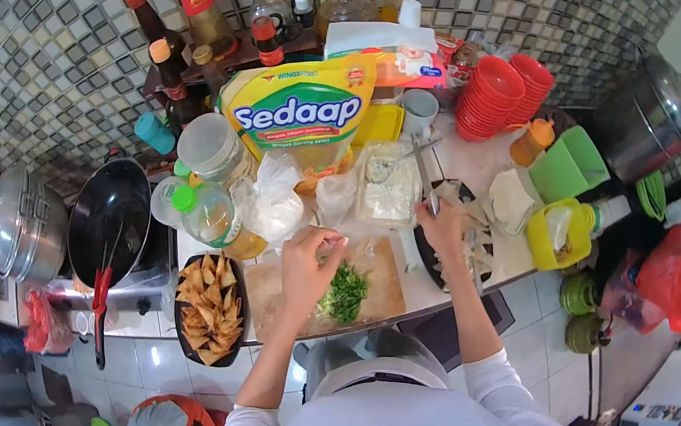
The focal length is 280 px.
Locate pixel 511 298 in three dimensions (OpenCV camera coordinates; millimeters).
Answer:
(922, 473, 1282)

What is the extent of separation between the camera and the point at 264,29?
0.316 m

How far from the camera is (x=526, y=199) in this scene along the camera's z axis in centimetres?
50.2

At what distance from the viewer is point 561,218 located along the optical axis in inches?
16.89

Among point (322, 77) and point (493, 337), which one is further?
point (493, 337)

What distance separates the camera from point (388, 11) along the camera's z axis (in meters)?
0.432

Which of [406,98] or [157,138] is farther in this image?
[406,98]

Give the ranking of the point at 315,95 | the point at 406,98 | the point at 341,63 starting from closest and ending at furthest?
the point at 341,63, the point at 315,95, the point at 406,98

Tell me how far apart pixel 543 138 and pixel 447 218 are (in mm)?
304

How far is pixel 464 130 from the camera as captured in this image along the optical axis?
1.763ft

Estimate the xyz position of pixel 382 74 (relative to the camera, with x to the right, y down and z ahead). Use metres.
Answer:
(0.062, -0.200, 0.373)

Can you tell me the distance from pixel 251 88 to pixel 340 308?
1.111ft

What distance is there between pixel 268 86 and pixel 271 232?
22.6 centimetres

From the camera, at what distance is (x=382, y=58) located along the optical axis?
367mm

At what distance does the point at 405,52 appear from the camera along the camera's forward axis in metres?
0.366

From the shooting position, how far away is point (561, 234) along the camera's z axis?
1.394 ft

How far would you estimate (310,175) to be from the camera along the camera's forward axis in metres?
0.467

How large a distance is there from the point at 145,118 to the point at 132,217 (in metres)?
0.336

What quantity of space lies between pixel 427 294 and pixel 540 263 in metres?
0.244

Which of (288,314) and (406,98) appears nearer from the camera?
(288,314)

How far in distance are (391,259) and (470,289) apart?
13.9 centimetres

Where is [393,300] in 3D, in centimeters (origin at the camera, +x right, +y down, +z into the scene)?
(8.5, 14.1, 43.6)

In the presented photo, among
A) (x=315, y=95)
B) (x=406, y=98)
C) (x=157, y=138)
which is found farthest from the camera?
(x=406, y=98)
